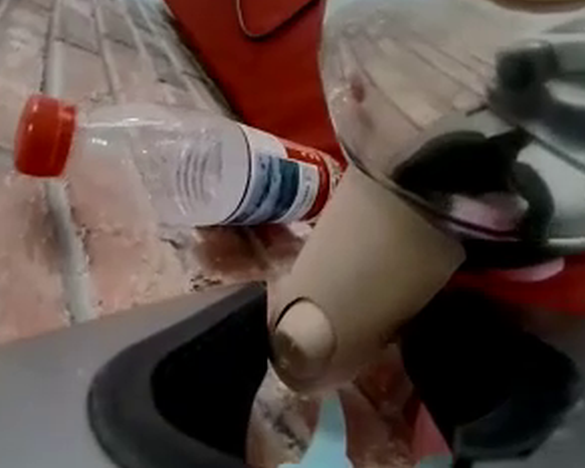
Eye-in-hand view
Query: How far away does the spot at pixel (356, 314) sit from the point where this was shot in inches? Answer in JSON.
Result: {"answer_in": 3.4}
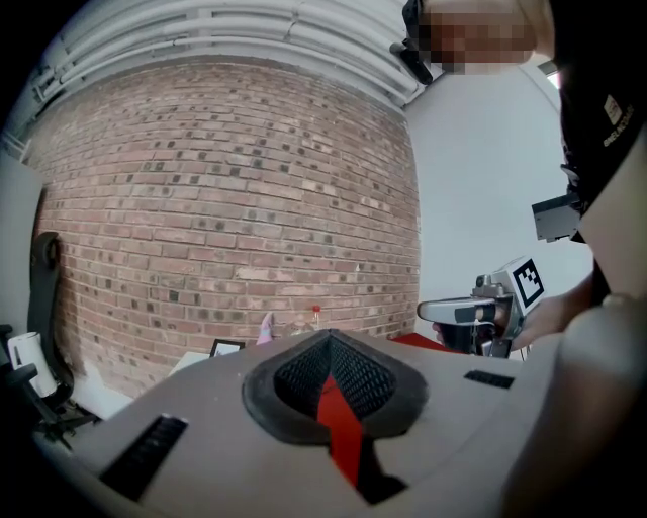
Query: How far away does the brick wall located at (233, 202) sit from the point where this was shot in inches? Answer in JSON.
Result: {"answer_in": 20.8}
